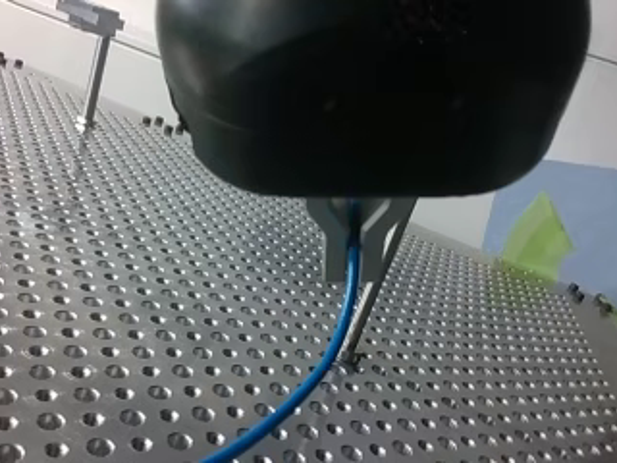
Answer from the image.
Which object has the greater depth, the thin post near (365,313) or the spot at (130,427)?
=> The thin post near (365,313).
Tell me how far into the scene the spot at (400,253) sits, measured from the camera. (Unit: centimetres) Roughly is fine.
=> 55 cm.
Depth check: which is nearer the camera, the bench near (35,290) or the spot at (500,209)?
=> The bench near (35,290).
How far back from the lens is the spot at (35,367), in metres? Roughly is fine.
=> 0.23 m.
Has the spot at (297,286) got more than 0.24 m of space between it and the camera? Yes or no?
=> Yes.
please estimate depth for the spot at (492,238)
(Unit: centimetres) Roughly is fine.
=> 97 cm.
